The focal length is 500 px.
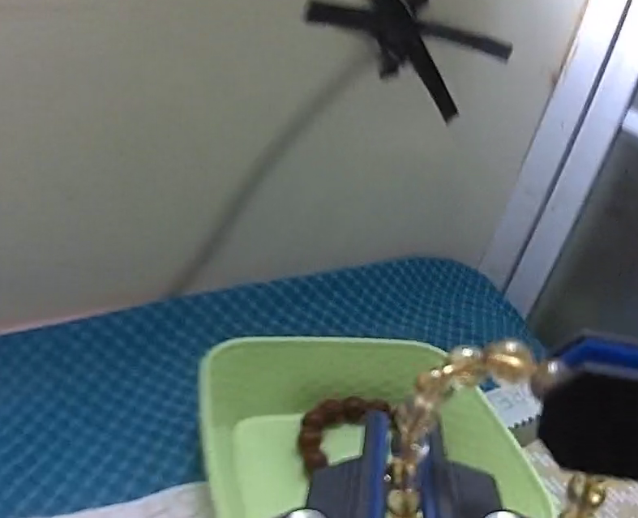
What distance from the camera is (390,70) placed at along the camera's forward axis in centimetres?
38.6

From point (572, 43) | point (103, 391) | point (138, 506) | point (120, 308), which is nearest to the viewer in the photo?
point (138, 506)

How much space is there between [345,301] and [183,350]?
15.5cm

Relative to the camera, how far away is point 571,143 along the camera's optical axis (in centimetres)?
50.9

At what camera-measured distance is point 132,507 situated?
8.96 inches

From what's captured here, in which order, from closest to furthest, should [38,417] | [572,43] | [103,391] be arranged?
[38,417] → [103,391] → [572,43]

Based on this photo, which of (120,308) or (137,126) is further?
(120,308)

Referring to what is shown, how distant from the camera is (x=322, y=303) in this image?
426mm

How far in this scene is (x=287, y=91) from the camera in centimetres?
35.1

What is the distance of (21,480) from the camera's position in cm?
22.1

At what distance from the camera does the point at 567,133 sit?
0.51m

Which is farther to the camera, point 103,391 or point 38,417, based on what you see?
point 103,391

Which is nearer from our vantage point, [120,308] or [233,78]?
[233,78]

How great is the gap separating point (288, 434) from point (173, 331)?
11.9 cm

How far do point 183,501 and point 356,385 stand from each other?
14.0 cm

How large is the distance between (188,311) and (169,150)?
0.12m

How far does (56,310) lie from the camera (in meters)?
0.33

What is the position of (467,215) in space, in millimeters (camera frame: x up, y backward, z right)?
(52, -547, 166)

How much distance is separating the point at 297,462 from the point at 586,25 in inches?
21.09

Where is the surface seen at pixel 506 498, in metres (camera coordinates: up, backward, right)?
(-0.136, -0.247, 0.105)

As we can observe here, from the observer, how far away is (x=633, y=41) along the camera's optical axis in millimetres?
428

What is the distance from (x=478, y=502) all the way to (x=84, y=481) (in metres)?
0.23

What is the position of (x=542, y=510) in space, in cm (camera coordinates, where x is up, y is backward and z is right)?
(-13.3, -22.1, 11.6)
